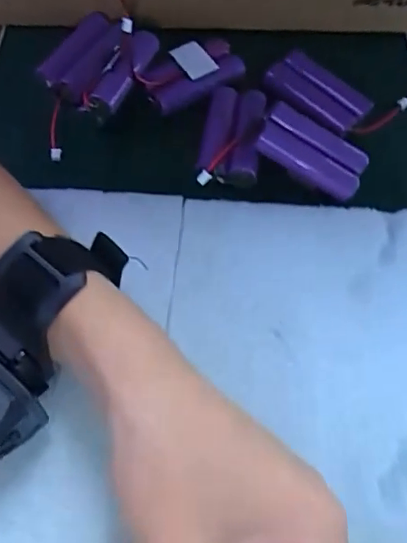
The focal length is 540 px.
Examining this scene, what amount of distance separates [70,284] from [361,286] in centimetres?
16.2

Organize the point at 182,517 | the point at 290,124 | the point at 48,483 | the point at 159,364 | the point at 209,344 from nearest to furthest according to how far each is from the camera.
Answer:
the point at 182,517
the point at 159,364
the point at 48,483
the point at 209,344
the point at 290,124

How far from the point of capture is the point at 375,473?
26.2cm

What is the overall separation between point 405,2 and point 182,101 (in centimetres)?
17.6

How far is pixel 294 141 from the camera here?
31.7cm

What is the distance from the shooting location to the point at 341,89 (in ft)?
1.152

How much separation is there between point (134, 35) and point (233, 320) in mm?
192

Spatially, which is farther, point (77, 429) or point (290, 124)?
point (290, 124)

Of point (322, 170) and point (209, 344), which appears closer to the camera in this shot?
point (209, 344)

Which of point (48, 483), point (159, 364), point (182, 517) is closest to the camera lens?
point (182, 517)

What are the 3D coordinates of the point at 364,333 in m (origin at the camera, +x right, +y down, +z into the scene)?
(0.083, 0.031, 0.291)

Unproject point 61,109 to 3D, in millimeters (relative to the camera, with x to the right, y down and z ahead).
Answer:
(-95, -109, 351)

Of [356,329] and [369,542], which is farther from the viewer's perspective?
[356,329]

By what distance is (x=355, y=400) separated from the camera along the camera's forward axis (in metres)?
0.275

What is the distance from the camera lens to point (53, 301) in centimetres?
21.8

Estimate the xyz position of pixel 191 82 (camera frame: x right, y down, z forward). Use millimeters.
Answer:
(-8, -123, 343)

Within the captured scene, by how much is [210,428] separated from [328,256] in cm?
14.2

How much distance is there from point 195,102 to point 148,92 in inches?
1.23

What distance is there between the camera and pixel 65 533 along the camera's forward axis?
0.239m

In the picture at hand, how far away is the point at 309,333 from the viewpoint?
0.285 metres

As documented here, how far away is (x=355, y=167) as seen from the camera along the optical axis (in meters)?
0.328

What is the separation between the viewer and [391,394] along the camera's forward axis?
278 mm

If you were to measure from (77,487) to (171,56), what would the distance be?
10.14 inches
